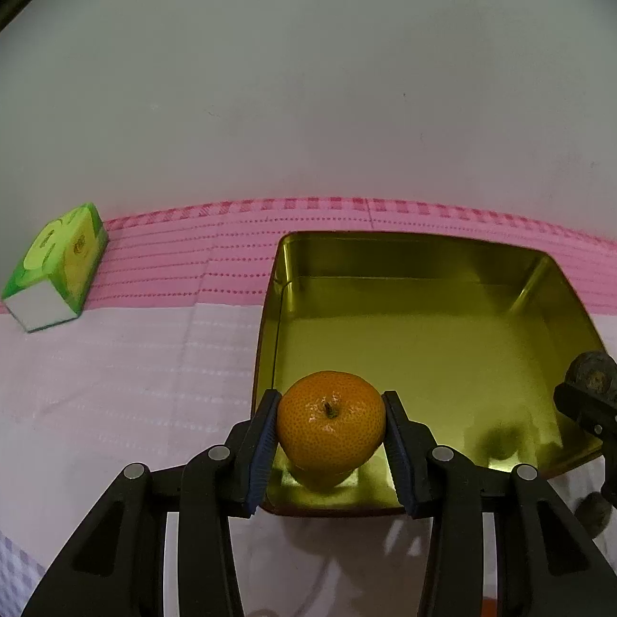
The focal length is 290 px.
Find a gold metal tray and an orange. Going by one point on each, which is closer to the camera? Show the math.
Gold metal tray: pixel (474, 328), depth ~ 21.0 cm
Orange: pixel (331, 414), depth ~ 9.2 cm
Compare the depths: 9.2 < 21.0
Closer: orange
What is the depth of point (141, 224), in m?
0.29
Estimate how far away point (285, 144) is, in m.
0.27
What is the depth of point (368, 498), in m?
0.14
